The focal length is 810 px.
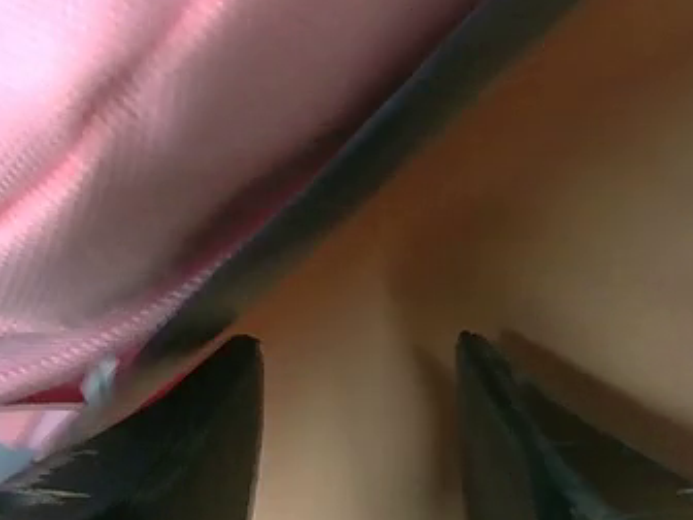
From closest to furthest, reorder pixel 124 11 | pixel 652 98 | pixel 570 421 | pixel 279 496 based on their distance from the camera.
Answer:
1. pixel 124 11
2. pixel 570 421
3. pixel 652 98
4. pixel 279 496

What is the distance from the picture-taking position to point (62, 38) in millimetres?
75

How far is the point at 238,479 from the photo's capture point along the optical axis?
11.5 cm

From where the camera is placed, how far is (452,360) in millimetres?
151

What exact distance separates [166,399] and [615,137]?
8.1 cm

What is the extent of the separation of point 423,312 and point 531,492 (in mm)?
76

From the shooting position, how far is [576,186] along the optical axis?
13.5cm

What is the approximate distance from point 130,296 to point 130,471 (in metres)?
0.026

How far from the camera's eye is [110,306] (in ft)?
0.334

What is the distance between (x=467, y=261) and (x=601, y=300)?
0.080ft

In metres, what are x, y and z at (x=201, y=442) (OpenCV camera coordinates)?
(-0.017, 0.021, 0.094)

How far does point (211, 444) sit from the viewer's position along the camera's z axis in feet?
0.320

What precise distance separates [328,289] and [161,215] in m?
0.068

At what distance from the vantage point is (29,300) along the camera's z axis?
92 mm

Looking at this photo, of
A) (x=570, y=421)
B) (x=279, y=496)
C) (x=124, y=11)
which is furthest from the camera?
(x=279, y=496)

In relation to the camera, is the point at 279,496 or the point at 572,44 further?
the point at 279,496

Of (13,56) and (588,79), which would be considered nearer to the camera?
(13,56)

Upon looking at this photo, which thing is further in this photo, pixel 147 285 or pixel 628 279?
pixel 628 279

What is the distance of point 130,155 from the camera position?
8.2 cm

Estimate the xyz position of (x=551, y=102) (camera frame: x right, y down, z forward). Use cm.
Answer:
(3.4, -2.6, 13.4)

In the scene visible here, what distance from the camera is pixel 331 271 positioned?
157 millimetres

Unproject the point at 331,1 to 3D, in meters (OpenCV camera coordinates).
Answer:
(-0.002, -0.026, 0.080)
